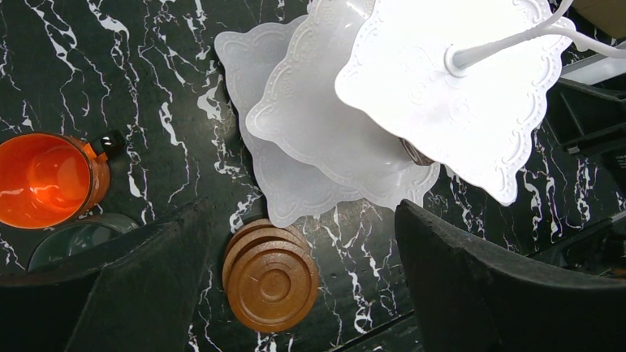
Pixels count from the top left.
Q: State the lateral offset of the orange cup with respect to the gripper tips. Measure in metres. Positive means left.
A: +0.279
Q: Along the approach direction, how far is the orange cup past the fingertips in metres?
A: 0.142
